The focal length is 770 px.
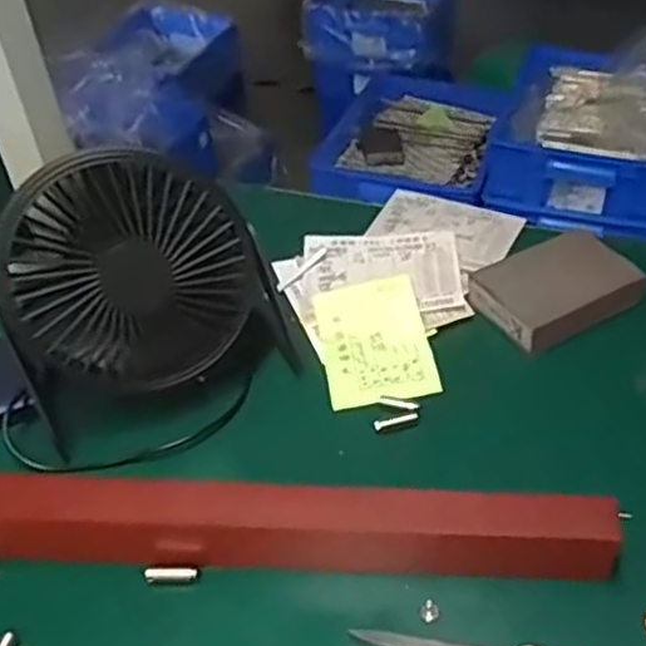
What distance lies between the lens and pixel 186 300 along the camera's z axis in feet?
1.46

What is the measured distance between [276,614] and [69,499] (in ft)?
0.38

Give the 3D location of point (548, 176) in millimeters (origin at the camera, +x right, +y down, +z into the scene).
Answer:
(366, -236, 1220)

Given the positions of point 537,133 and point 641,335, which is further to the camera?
point 537,133

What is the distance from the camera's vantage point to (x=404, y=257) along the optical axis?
562 mm

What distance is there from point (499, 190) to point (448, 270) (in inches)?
31.10

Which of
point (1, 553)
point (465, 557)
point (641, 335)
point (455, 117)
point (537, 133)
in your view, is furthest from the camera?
point (455, 117)

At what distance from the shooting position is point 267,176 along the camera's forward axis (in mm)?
2168

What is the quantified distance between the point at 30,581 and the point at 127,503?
6.4 cm

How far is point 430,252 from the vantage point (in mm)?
557

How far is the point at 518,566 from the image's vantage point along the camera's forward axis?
1.159 feet

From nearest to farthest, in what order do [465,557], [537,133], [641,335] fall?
[465,557]
[641,335]
[537,133]

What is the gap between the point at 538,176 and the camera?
1225 millimetres

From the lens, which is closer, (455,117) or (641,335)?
(641,335)

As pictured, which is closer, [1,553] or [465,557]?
[465,557]

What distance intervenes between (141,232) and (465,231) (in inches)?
9.95

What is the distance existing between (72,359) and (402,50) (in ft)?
5.60

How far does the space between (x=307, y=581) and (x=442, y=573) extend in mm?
65

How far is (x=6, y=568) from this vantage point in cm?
40.3

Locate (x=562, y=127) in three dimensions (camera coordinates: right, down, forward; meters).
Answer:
(0.408, -0.331, 1.286)

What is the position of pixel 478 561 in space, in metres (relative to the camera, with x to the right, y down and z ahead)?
(0.076, 0.115, 0.357)

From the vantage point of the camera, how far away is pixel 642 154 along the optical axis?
1185mm

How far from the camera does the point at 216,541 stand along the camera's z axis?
1.281 feet
